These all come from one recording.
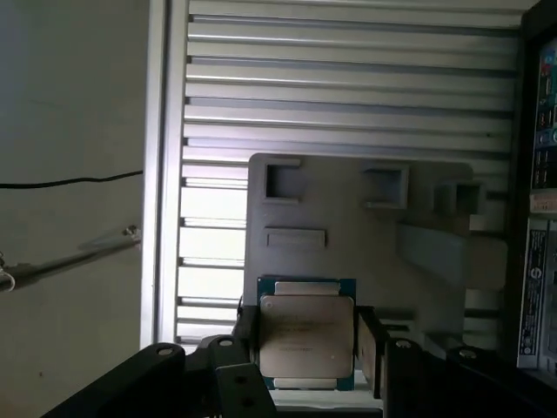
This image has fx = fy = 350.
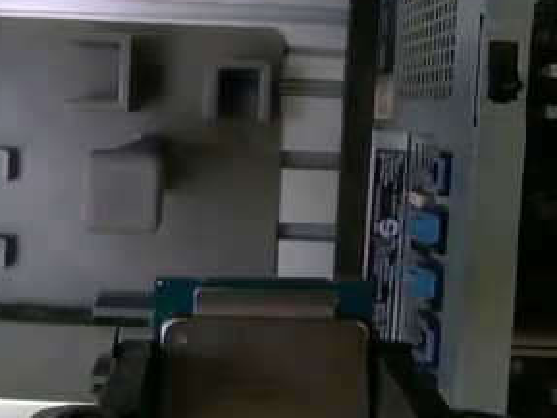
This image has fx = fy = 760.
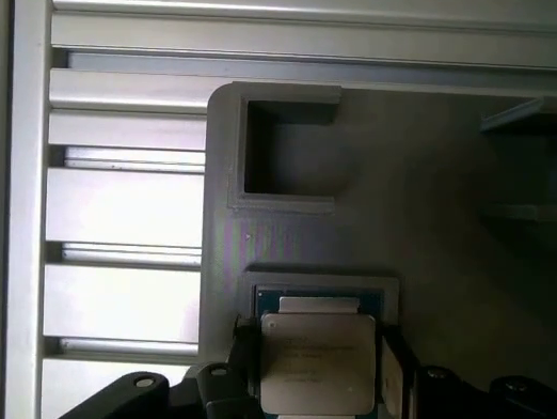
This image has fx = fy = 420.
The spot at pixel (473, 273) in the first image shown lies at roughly 19.6 centimeters from the camera.
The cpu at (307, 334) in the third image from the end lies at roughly 15.6 centimeters from the camera.
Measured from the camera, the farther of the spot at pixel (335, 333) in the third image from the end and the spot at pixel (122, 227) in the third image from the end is the spot at pixel (122, 227) in the third image from the end.
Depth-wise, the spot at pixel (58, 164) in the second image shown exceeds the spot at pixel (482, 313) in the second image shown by 14.5 centimeters.
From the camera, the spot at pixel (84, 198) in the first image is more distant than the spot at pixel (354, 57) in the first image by 84.5 centimeters.
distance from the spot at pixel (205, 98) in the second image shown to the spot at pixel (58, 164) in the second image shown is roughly 9.5 centimeters
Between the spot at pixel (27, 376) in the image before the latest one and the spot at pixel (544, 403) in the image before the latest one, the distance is 27.6 centimeters.
